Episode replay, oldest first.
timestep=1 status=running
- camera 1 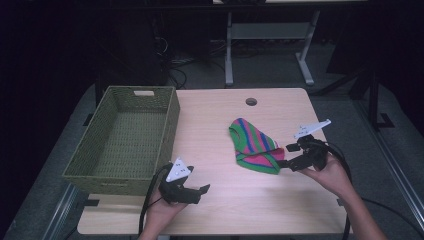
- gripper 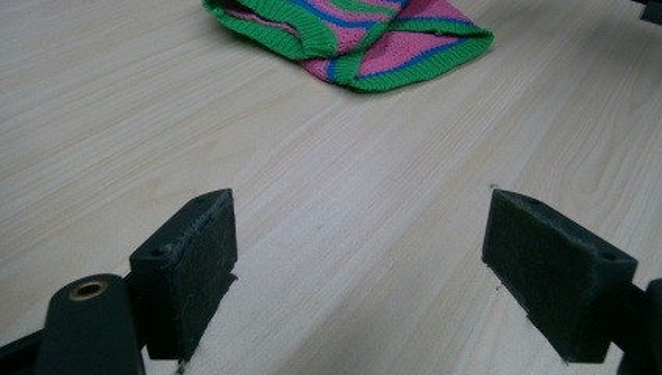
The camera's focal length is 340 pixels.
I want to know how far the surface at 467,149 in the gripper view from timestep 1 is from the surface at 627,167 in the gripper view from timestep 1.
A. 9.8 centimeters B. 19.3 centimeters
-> A
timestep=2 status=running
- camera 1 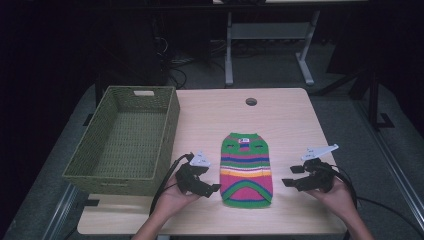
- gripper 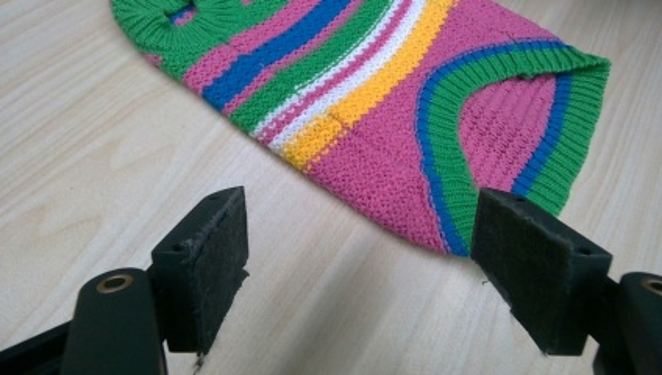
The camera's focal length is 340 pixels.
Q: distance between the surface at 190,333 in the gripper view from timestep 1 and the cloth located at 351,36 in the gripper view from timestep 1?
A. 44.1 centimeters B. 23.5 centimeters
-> B
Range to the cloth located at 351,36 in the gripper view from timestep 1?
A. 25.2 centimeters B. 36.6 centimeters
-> A
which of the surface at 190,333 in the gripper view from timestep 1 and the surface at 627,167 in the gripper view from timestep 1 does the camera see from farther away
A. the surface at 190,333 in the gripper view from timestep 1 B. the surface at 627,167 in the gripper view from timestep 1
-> B
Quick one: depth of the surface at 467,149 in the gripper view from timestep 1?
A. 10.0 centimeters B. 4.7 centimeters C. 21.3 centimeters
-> C
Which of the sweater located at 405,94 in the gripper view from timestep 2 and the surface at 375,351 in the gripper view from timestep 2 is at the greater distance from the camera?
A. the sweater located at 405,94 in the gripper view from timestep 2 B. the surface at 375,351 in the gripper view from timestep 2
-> A
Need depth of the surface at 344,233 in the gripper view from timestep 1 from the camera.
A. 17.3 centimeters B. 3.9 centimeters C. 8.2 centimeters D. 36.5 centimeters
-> A
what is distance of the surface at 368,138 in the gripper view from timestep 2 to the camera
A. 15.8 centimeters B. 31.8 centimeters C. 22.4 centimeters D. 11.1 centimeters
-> A
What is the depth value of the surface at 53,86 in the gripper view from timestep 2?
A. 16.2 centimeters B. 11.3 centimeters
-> A
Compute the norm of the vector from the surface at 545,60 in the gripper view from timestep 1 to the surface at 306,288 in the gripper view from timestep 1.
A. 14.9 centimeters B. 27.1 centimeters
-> B
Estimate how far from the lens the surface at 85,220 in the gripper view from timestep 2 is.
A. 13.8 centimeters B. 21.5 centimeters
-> A
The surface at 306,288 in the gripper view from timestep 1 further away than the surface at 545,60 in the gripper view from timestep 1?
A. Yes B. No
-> B
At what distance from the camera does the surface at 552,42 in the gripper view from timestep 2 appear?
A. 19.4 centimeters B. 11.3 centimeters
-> A
